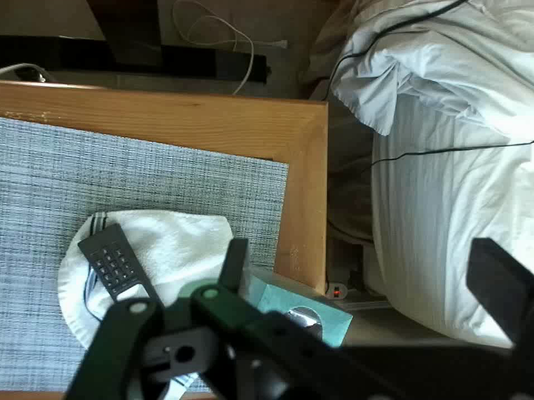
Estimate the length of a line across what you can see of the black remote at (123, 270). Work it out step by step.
True span: about 4.8 cm
Endpoints: (102, 282), (139, 262)
Span in pixels = sqrt((139 - 102)^2 + (282 - 262)^2) = 42 px
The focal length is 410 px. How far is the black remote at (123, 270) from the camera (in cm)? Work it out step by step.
Depth = focal length * true span / span in pixels = 410 * 4.8 / 42 = 46.9 cm
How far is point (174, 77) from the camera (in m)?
1.193
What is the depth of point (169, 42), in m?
1.193
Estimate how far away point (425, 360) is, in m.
0.091
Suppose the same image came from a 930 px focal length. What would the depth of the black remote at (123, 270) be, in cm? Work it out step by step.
Depth = focal length * true span / span in pixels = 930 * 4.8 / 42 = 106.3 cm
